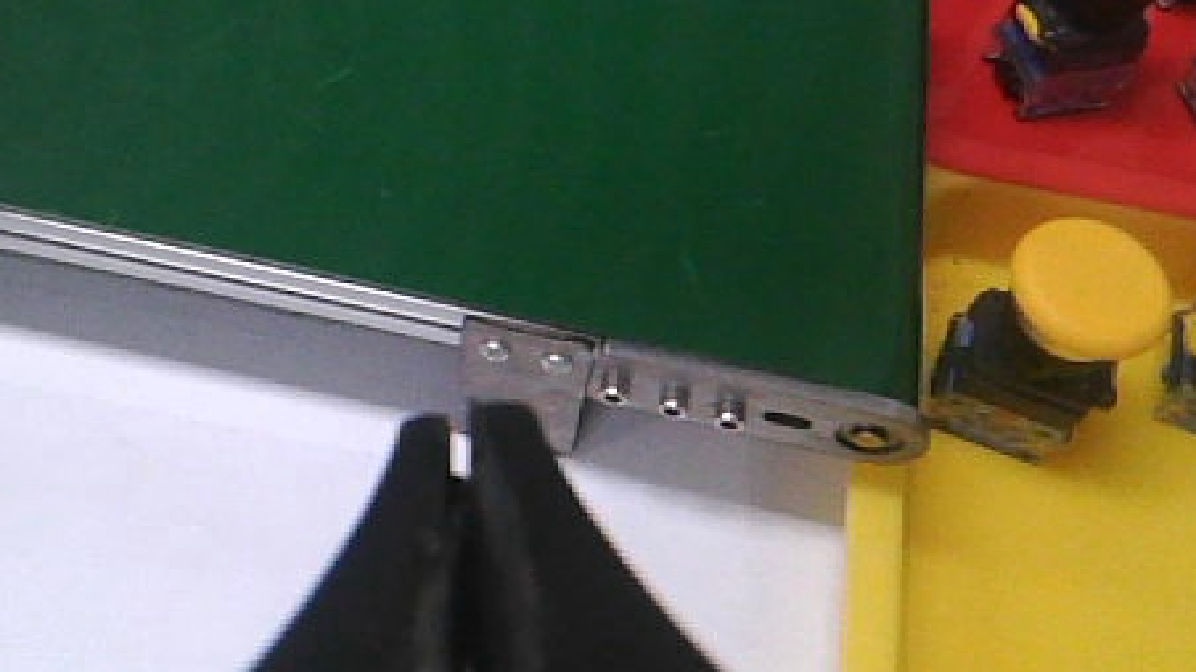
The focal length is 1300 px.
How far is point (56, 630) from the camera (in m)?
0.34
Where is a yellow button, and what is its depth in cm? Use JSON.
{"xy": [1091, 292], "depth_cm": 31.6}
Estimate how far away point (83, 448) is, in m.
0.37
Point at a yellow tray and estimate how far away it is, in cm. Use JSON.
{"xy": [1080, 644], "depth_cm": 34.4}
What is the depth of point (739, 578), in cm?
35.4
